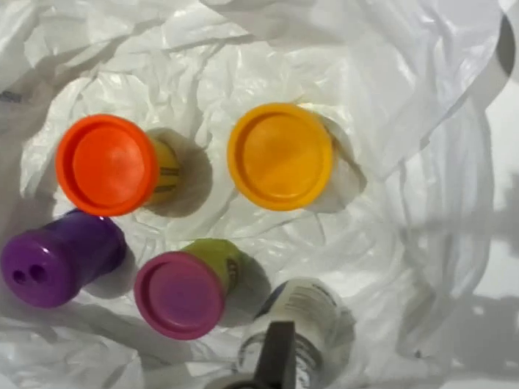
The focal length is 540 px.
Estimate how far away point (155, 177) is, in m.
0.273
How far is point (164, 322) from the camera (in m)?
0.303
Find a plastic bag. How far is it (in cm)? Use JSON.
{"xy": [28, 64], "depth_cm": 28.1}
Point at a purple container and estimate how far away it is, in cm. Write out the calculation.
Location: (63, 254)
Edges: (49, 224), (79, 291)
Size in the image = √((79 - 49)² + (291 - 224)²) = 73 px
True size ≈ 4.3 cm
Depth = focal length · true size / size in the image = 540 · 4.3 / 73 = 31.8 cm
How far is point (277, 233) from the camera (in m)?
0.324
